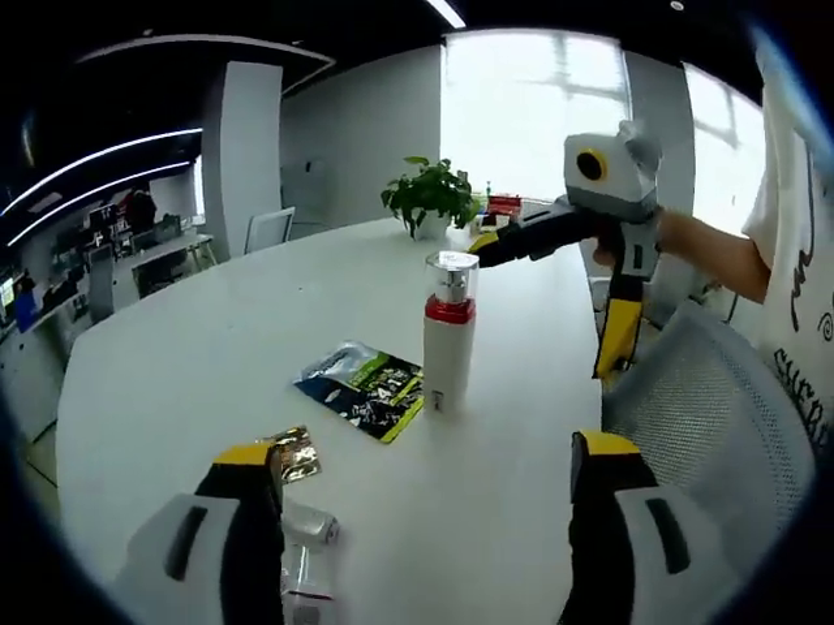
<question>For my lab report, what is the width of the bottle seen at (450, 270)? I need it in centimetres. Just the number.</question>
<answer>4.1</answer>
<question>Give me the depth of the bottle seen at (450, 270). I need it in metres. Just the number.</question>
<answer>0.204</answer>
